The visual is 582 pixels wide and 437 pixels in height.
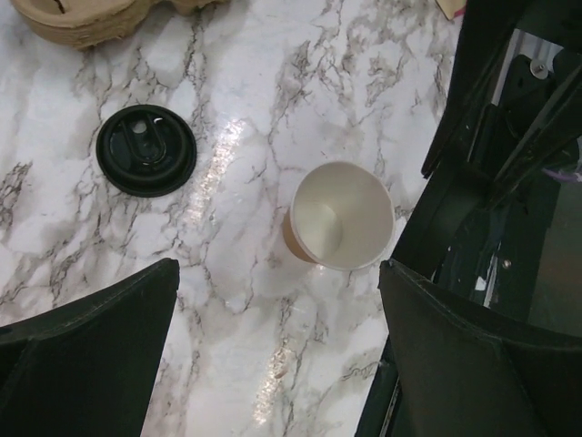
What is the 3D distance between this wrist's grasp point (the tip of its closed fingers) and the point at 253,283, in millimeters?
201

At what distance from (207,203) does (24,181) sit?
0.521 ft

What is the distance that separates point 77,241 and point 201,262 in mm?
109

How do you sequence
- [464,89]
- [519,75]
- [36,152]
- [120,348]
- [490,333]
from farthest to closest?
[519,75] → [36,152] → [464,89] → [120,348] → [490,333]

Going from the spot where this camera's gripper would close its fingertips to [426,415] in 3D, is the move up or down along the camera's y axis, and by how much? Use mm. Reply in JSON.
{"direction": "down", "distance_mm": 36}

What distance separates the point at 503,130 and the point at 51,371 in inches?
19.95

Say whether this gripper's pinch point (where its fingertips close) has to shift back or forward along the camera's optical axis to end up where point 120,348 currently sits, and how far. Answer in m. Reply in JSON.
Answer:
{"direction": "back", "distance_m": 0.050}

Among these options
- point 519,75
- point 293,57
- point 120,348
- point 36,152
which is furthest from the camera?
point 519,75

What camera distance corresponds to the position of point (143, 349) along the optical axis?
0.114 metres

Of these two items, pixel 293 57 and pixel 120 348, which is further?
pixel 293 57

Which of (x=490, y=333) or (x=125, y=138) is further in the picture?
(x=125, y=138)

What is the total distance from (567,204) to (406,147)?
238 mm

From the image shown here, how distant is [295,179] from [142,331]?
0.276 metres

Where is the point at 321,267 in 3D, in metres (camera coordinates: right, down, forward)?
(0.029, 0.045, 0.364)

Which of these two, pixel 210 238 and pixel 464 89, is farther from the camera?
pixel 210 238

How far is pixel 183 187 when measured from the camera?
34.3cm

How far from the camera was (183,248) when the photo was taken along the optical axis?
0.333 metres

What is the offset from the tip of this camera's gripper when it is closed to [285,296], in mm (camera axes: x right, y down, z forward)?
(-1, 53, 200)

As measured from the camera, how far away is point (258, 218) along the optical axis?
35.6cm

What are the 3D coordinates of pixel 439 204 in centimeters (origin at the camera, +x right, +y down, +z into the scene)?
(6.5, -0.8, 15.8)

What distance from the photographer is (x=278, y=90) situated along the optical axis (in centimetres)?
38.6

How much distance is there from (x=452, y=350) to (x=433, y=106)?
41.4cm

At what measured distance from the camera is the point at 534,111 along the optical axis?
1.330 feet

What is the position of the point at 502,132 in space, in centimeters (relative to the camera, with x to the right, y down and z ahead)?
(26.2, -11.3, 44.2)

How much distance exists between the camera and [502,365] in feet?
0.208

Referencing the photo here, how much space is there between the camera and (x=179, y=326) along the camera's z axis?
12.64 inches

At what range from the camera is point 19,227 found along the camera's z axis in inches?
11.91
